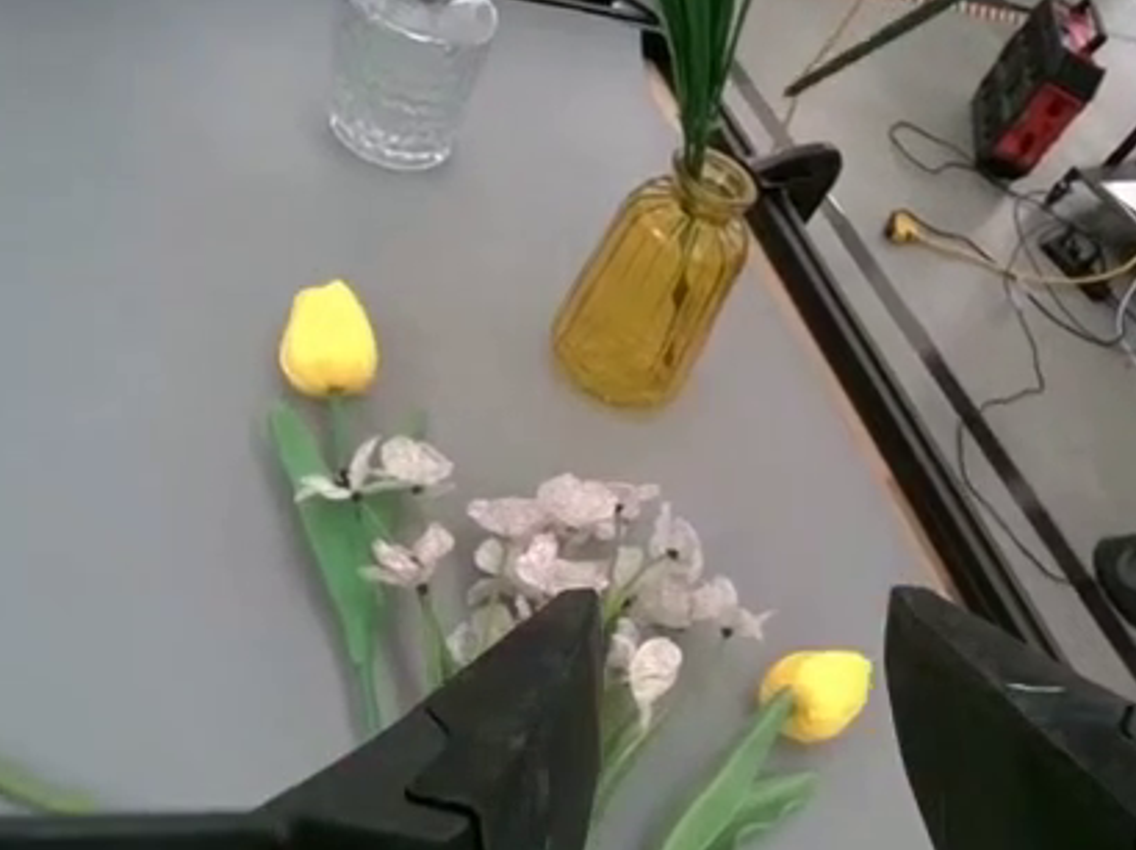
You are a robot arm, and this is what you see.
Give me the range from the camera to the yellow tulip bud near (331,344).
Roughly 33.1 centimetres.
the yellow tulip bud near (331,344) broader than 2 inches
No.
